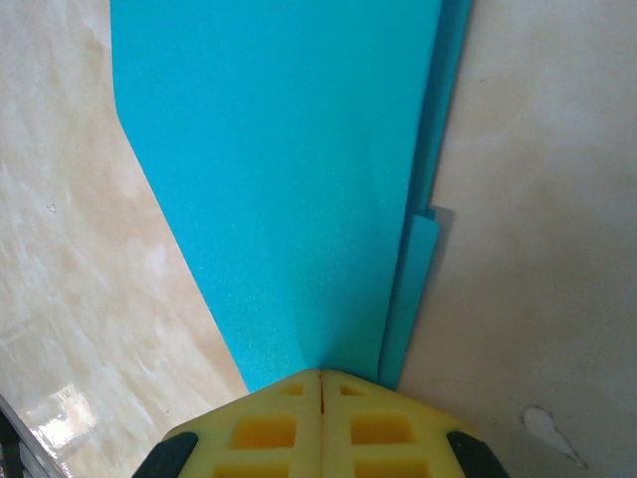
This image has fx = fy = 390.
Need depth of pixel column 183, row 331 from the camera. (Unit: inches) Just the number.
4.9
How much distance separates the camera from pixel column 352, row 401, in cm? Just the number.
7.5
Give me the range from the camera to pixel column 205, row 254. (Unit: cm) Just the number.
10.4
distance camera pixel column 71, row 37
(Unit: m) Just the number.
0.122
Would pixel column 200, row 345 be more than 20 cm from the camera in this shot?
No.
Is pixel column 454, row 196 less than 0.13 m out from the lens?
Yes.
